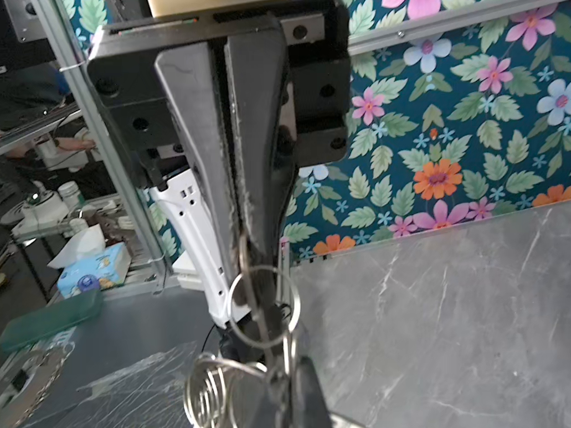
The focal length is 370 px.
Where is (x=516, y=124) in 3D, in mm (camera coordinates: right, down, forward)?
(474, -175, 743)

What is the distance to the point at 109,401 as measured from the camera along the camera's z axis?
0.652 m

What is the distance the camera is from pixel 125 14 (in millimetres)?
224

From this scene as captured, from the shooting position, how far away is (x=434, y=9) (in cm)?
63.3

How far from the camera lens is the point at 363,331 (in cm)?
63.6

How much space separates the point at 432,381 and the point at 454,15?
0.558m

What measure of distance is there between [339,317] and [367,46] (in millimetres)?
456

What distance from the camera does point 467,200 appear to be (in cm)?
82.9

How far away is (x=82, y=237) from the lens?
903 mm

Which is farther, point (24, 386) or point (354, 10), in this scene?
point (24, 386)

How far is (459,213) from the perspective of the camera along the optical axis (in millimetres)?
845

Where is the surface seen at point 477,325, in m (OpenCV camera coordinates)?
(0.294, 0.154, 0.591)

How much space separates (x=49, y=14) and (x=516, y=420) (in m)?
0.886

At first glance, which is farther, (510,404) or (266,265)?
(510,404)

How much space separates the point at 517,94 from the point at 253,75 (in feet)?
2.552

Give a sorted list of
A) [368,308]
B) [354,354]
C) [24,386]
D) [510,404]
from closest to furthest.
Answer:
[510,404] < [354,354] < [368,308] < [24,386]

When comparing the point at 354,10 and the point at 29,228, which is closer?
the point at 354,10

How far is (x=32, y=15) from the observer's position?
2.359 ft

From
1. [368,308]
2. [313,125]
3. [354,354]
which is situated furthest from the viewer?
[368,308]

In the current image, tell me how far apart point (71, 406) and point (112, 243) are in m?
0.400

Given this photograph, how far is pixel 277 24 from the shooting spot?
0.130 metres

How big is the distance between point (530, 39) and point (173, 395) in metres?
0.851

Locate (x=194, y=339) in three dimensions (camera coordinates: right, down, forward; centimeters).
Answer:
(-16.2, 20.5, 70.7)
